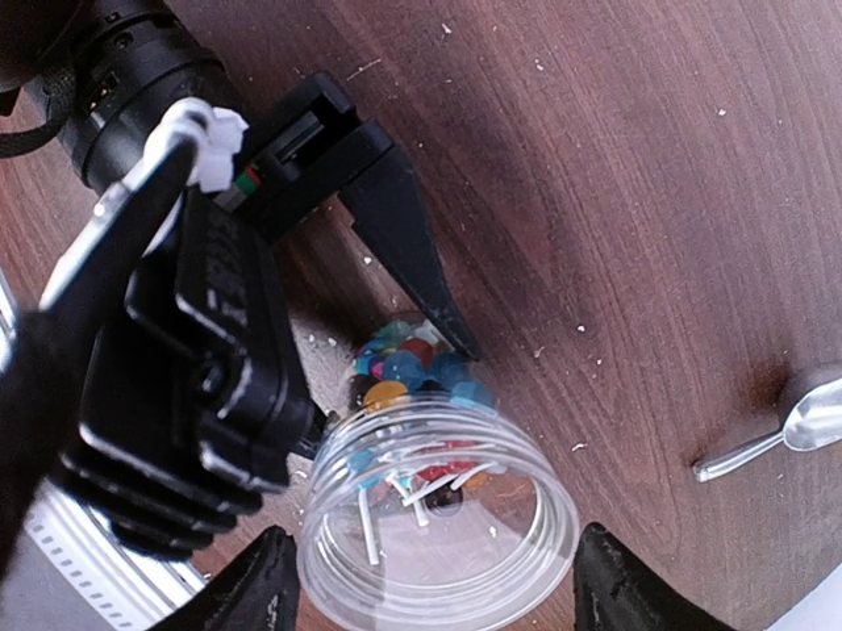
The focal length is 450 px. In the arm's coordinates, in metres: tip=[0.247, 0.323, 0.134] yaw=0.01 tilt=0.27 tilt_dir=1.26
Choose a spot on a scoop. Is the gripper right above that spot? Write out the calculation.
Scoop: pixel (811, 397)
Going straight down, the gripper lands at: (411, 387)
Offset right in the image ≈ 0.261 m
Offset up in the image ≈ -0.026 m
Image right, in the arm's axes = (cos(yaw), sin(yaw)) = (cos(0.01), sin(0.01)) = (1.000, 0.010)
Image up, in the arm's axes = (-sin(yaw), cos(yaw)) = (-0.010, 1.000)
Move = offset right * image right + offset up * image up = 0.261 * (1.000, 0.010) + (-0.026) * (-0.010, 1.000) = (0.261, -0.023) m
Goal = tip + move = (0.247, 0.323) + (0.261, -0.023) = (0.508, 0.300) m
Length of the move = sqrt(0.261^2 + (-0.023)^2) = 0.262 m
Lined up (within 0.02 m)? 0.262 >= 0.02, so no
